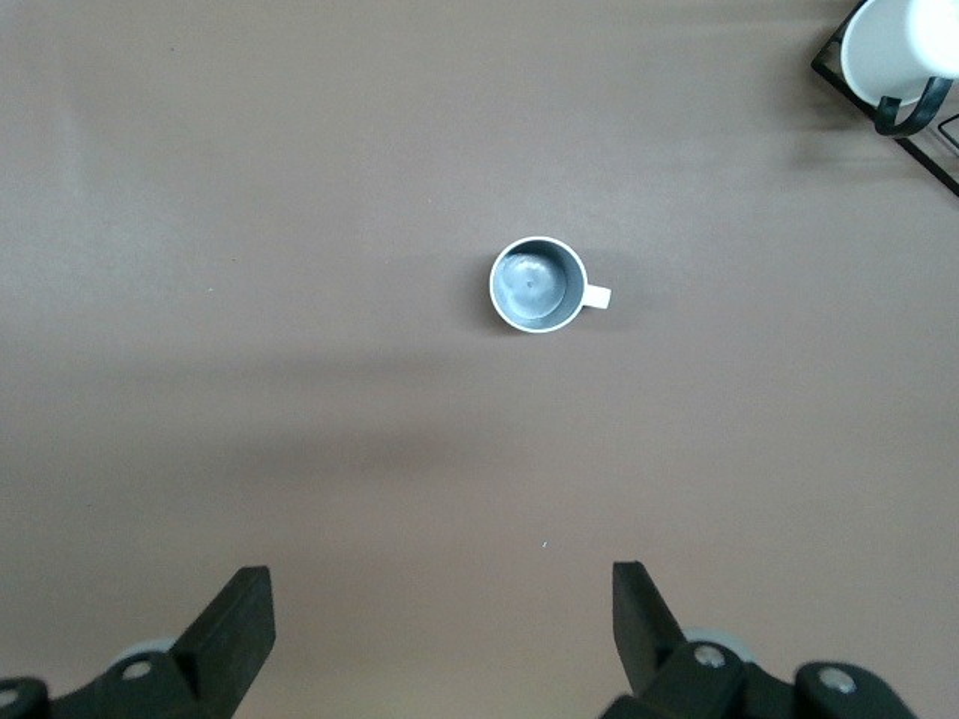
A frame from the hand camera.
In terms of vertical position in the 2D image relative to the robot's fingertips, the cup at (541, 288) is further up.
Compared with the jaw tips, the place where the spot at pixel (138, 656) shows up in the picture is lower.
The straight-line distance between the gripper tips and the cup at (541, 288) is 17.5 in.
